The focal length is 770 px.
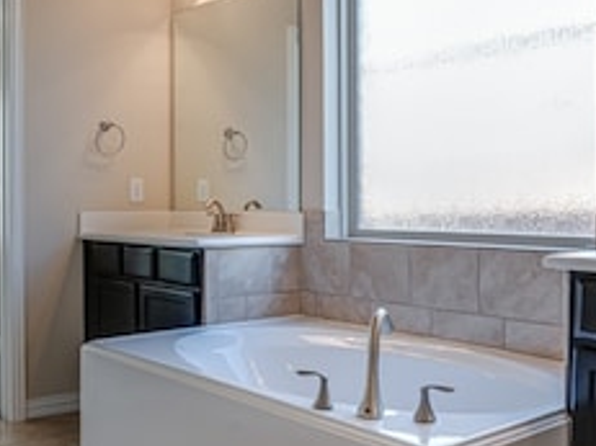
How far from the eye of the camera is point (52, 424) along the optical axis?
3389 mm

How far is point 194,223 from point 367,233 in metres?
1.04

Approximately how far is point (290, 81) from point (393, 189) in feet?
2.17

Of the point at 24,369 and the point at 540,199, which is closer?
the point at 540,199

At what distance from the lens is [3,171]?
3.36m

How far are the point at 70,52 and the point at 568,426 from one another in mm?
2695

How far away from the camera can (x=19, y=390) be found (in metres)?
3.38

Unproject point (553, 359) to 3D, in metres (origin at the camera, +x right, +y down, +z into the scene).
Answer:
(0.75, 0.41, 2.44)

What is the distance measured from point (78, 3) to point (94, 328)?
1.56m

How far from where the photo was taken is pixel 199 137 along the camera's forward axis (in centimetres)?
377

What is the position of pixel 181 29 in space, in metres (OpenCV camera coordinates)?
(-0.61, -0.99, 3.84)

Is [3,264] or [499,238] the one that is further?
[3,264]

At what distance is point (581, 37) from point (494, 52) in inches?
13.2

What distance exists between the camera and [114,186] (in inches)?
146

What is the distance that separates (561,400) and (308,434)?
2.15ft

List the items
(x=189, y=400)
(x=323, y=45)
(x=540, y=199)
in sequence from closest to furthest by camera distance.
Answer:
(x=189, y=400)
(x=540, y=199)
(x=323, y=45)

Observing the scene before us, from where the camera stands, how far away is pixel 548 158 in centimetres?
260

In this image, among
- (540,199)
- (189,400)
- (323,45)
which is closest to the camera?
(189,400)

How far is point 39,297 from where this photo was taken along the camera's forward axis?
3474 millimetres

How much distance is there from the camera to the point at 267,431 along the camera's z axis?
192 cm

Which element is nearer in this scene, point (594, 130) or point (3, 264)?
point (594, 130)

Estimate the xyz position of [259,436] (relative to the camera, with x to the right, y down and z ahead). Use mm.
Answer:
(-107, 537, 1941)

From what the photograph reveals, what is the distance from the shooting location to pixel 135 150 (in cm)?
379
